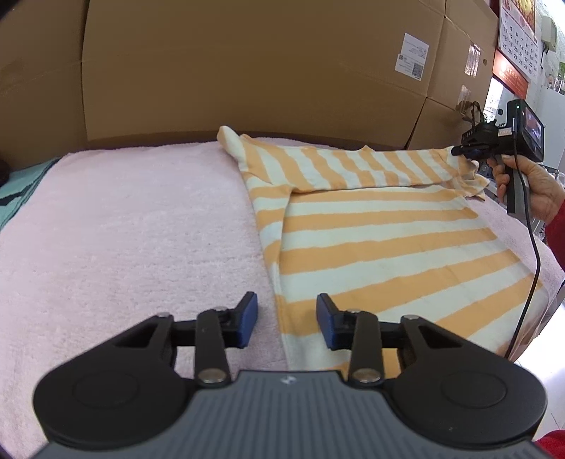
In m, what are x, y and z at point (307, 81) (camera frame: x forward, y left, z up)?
(0.397, -0.030, 0.261)

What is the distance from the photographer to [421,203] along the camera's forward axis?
0.325 meters

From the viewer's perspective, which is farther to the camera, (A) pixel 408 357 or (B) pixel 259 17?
(B) pixel 259 17

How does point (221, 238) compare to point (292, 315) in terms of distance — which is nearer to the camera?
point (292, 315)

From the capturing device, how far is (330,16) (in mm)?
322

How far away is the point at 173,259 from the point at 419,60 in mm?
565

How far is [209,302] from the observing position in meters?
0.162

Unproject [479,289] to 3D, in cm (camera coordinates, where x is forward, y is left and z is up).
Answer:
(19.5, -17.6, -5.2)

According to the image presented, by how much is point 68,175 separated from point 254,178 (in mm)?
281

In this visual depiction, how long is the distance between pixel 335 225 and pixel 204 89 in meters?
0.306

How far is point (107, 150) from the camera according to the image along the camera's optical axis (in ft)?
1.134

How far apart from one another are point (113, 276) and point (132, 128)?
0.315 metres

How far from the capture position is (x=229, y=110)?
0.398 meters

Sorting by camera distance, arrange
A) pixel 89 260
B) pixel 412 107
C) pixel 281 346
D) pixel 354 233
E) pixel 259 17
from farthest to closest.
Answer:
pixel 412 107 > pixel 259 17 > pixel 354 233 > pixel 89 260 > pixel 281 346

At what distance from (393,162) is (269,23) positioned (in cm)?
30.3

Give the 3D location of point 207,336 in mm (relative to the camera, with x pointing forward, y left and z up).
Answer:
(79, 27, -34)

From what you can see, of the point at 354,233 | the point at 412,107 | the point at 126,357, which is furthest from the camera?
the point at 412,107

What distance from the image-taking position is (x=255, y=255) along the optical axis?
20.6 centimetres

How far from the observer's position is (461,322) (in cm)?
16.4

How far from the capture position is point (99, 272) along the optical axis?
0.530 feet

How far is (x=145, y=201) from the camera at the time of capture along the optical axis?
0.246 meters

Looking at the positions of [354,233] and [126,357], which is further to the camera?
[354,233]

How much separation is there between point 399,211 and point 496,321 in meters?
0.171
